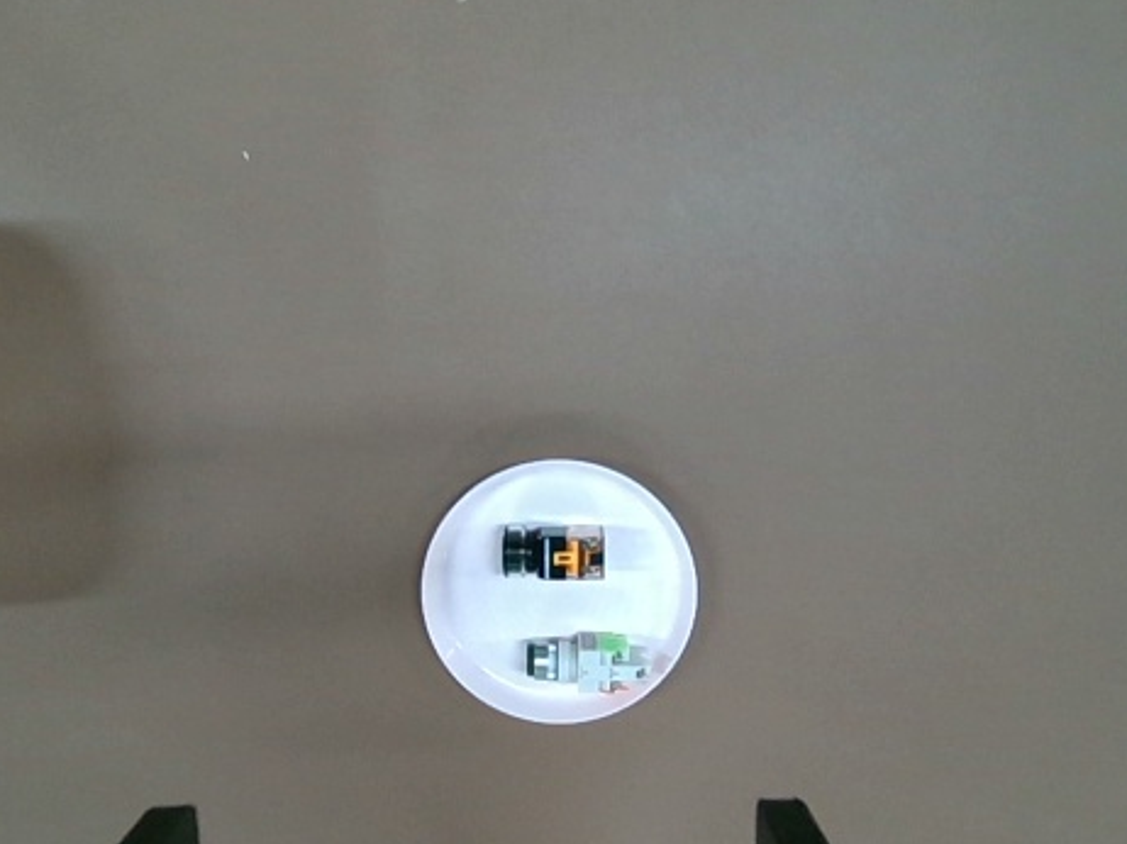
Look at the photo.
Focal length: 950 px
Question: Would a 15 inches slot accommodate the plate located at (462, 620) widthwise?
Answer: yes

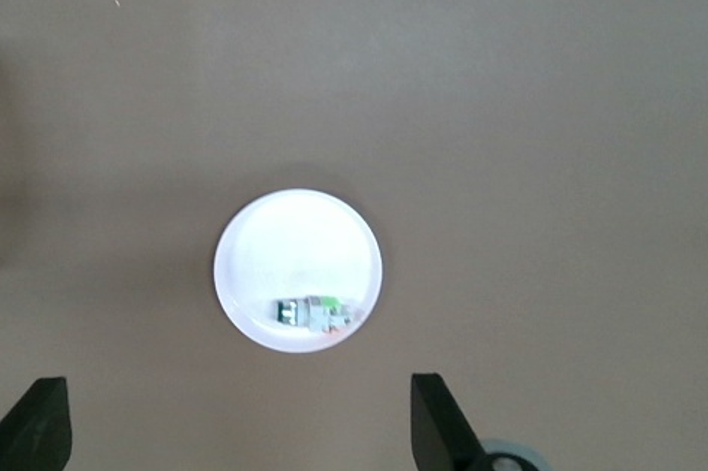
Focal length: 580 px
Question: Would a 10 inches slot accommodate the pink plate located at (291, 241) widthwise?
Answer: yes

